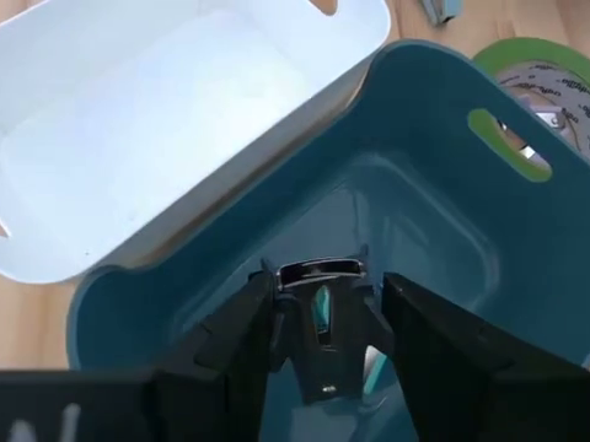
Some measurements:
Input: Looking at this photo, what's the depth of the spot at pixel column 65, row 19?
Output: It's 210 mm away.
Input: Which is at a greater distance from the camera, the spot at pixel column 107, row 289 or the staple remover located at column 321, row 332?
Output: The spot at pixel column 107, row 289 sits farther back.
Input: Please report the distance between the lens and the spot at pixel column 416, row 362.
Output: The camera is 83 mm from the spot at pixel column 416, row 362.
Input: Can you tell how far the spot at pixel column 577, row 349 is from the camera?
Output: Looks like 147 mm.
Input: From where the camera stands, is the spot at pixel column 432, row 333 or the teal bin located at column 563, row 233 closer?
Output: The spot at pixel column 432, row 333.
Input: From the camera, how far is the spot at pixel column 385, row 184?
Output: Looks like 242 mm.
Input: What's the distance from my viewpoint to the spot at pixel column 97, row 173?
Output: Approximately 226 mm.
